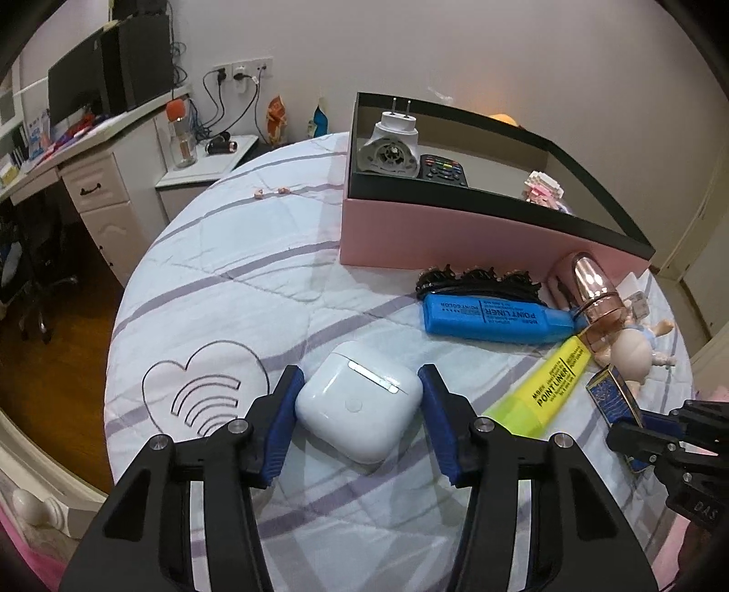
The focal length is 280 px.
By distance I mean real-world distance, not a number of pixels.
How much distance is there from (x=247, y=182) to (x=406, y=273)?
159 millimetres

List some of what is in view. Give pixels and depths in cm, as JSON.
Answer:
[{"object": "plug adapter", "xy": [398, 130], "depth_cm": 20.5}, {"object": "remote", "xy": [444, 171], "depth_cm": 22.3}, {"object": "blue highlighter", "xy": [492, 317], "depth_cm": 13.7}, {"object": "black hair clip", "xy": [474, 283], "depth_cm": 15.5}]

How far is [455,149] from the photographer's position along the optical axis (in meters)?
0.306

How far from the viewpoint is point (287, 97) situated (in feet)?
2.825

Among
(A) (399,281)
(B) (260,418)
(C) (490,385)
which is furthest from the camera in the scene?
(A) (399,281)

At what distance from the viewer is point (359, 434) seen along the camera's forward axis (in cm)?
9.4

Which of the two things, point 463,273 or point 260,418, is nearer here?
point 260,418

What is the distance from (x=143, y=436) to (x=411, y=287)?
0.162 meters

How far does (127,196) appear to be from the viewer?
0.603 meters

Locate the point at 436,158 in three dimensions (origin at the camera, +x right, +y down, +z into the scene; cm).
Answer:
(7.9, -14.1, 24.7)

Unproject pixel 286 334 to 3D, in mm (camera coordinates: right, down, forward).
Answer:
(-34, 17, 131)

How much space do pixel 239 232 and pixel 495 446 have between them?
0.182m

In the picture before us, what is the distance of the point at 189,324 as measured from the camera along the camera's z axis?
12.6 centimetres

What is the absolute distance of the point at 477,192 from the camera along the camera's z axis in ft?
0.421

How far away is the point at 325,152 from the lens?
264mm

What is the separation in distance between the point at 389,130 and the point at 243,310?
184 millimetres

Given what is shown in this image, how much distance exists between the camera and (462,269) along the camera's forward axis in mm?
165
